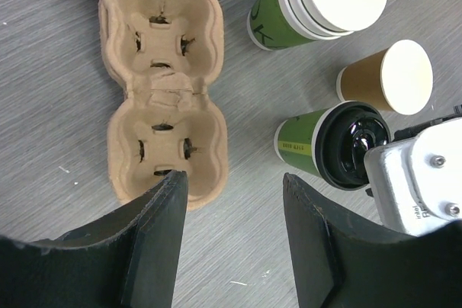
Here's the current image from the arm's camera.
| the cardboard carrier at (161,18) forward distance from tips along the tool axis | 20.0 cm |
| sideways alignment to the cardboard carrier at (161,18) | left: 7.4 cm |
